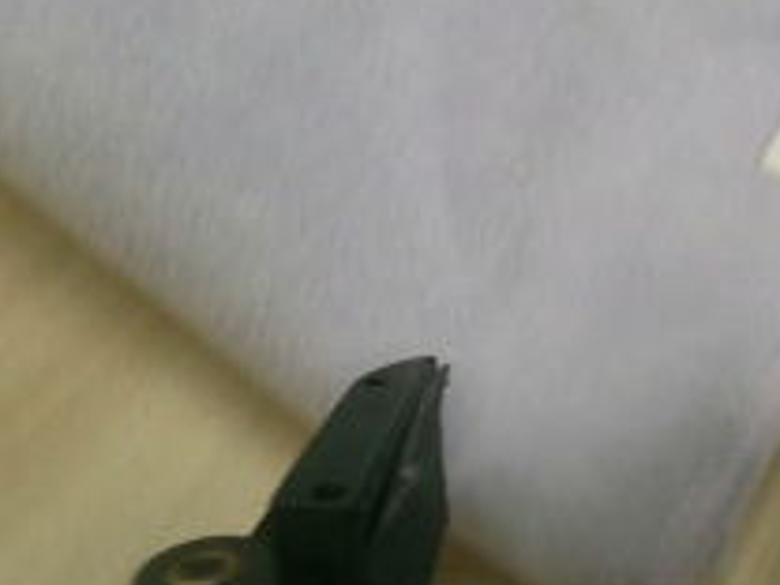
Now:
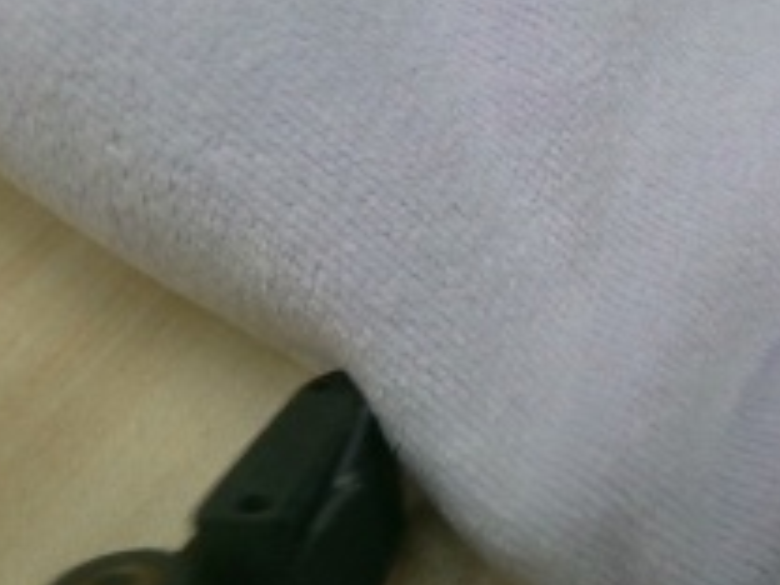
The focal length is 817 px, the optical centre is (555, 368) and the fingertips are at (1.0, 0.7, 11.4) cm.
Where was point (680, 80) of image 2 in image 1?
[582, 157]
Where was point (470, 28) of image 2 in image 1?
[424, 123]
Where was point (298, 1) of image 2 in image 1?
[300, 99]
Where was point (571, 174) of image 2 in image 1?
[502, 236]
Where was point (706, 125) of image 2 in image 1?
[601, 189]
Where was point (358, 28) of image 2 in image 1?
[342, 120]
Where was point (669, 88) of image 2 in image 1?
[573, 163]
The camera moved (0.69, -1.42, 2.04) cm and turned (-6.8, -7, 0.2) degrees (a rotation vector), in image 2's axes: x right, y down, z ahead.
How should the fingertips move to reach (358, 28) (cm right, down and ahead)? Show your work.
Same point in image 1: (342, 120)
Lens distortion: small
With the camera's turn undone = (342, 120) rotated by (6.8, 7, -0.2) degrees = (438, 18)
Disparity in x = 438 - 358 = 80 px
Pixels from centre = 438 - 555 = -117 px
Depth = (focal length * move right - pixels from centre * move ahead) / disparity = (817 * 0.69 - (-117) * 2.04) / 80 = (563.73 - (-238.68)) / 80 = 802.41 / 80 = 10.0 cm
Right of the camera = (x - centre x) * depth / focal length = (358 - 555) * 10.0 / 817 = -2.4 cm
Down from the camera = (y - centre y) * depth / focal length = (28 - 368) * 10.0 / 817 = -4.2 cm
Offset = (right, down, depth) - fingertips = (-2.4, -4.2, 10.0) - (1.0, 0.7, 11.4) = (-3.4, -4.9, -1.4) cm
Between the fingers? no
